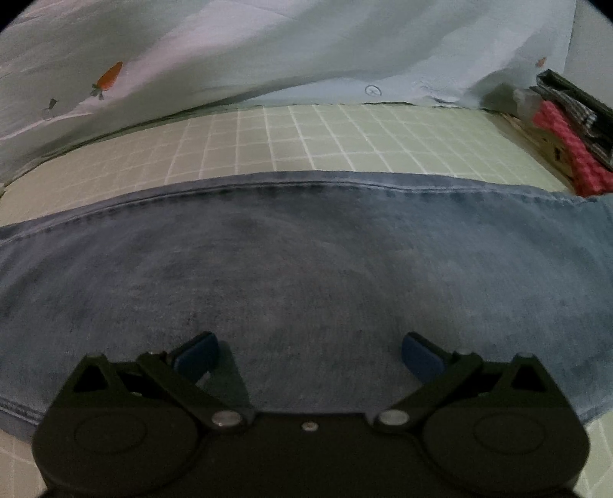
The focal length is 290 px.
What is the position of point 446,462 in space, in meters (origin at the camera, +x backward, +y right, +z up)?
(-0.040, 0.024, -0.036)

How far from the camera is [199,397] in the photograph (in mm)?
62

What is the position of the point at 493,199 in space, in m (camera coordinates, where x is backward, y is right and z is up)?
(-0.237, 0.176, 0.068)

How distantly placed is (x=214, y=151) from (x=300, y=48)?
195 millimetres

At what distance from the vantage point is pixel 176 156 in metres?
0.28

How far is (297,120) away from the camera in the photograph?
33.9 centimetres

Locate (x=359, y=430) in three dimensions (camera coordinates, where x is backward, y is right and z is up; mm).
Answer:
(-53, 9, -34)

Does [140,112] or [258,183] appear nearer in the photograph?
[258,183]

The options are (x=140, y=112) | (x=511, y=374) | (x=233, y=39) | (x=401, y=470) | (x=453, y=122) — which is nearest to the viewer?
(x=401, y=470)

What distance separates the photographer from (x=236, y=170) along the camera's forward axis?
0.863ft

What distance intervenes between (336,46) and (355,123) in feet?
0.42

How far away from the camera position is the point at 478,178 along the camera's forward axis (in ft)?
0.92

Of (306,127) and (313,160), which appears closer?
(313,160)

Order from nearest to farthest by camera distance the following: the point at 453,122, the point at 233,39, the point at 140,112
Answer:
1. the point at 233,39
2. the point at 140,112
3. the point at 453,122

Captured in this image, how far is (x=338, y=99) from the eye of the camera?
0.38 meters

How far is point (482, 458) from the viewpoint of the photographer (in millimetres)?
38

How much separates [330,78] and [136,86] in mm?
287

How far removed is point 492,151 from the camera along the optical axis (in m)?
0.33

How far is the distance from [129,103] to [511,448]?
1.623ft

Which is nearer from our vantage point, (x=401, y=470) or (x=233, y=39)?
(x=401, y=470)

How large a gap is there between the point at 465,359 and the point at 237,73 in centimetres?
41.2

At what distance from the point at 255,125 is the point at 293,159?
0.10 m

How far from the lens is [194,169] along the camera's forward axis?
0.27m
